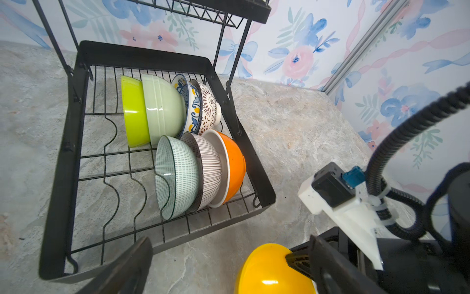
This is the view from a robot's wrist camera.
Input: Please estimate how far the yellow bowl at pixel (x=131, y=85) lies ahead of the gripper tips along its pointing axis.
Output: ~0.190 m.
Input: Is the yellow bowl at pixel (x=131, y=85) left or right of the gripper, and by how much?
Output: 0.146 m to the left.
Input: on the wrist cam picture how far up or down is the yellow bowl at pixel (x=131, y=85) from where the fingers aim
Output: 0.058 m up.
